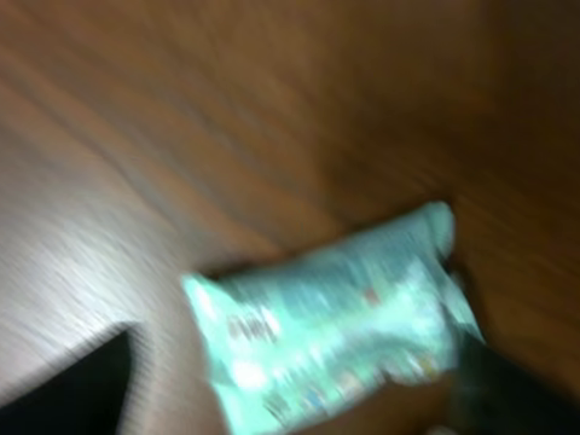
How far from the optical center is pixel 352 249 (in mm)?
189

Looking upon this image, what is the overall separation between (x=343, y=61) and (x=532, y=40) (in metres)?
0.092

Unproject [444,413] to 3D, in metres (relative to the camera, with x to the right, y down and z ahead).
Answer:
(0.086, 0.110, 0.217)

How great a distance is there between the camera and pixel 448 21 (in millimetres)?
183

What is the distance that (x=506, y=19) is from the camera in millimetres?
184

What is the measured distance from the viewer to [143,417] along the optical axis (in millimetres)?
209

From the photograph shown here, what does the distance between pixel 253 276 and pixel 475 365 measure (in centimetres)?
12.9

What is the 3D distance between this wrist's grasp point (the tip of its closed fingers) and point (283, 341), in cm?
8.3

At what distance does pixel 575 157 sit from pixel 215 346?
20.3 cm

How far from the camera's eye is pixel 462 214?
7.82 inches

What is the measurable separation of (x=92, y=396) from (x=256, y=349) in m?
0.115

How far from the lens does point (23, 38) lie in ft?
0.576

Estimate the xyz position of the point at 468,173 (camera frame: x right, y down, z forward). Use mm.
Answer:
(89, -22, 195)

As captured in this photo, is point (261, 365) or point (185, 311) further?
point (185, 311)

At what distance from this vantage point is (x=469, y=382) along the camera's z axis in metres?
0.083

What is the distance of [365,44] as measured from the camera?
18.3cm

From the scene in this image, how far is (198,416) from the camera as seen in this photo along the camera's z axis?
210 millimetres

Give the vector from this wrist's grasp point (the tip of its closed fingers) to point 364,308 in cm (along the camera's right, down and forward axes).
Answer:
(3.3, 0.7, 8.1)

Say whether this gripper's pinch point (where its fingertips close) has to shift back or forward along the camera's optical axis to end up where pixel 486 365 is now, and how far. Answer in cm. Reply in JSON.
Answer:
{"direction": "back", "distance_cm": 1.8}

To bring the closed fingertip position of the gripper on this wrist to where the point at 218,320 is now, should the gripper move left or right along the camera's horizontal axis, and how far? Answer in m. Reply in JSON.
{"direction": "left", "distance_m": 0.033}

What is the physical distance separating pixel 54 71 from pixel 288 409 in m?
0.190

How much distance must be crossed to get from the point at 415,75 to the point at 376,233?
0.078 m

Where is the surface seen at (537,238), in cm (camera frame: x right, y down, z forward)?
(12.9, 1.1, 20.3)
